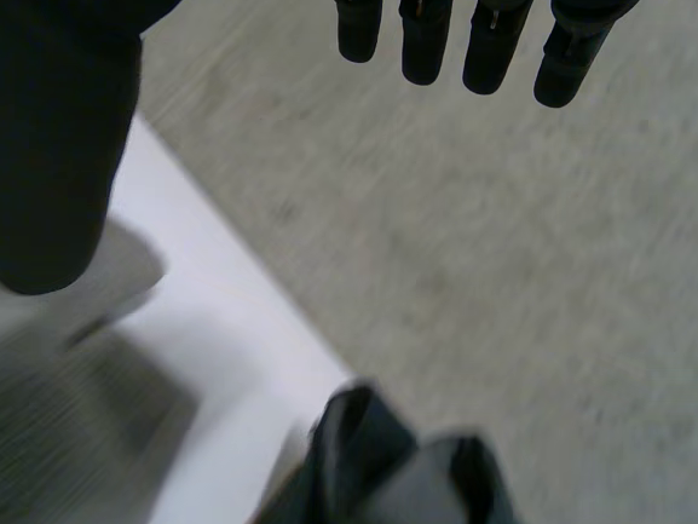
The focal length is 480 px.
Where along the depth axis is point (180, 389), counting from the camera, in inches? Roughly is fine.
The scene depth at point (180, 389) is 13 inches.
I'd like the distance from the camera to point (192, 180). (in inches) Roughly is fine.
From where the picture was taken, point (192, 180) is about 24 inches away.
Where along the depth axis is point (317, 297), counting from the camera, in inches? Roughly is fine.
The depth of point (317, 297) is 24 inches.
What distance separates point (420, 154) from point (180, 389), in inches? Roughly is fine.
The distance from point (420, 154) to point (180, 389) is 15 inches.
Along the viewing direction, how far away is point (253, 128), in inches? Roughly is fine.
Seen from the camera, point (253, 128) lies at a depth of 23 inches.
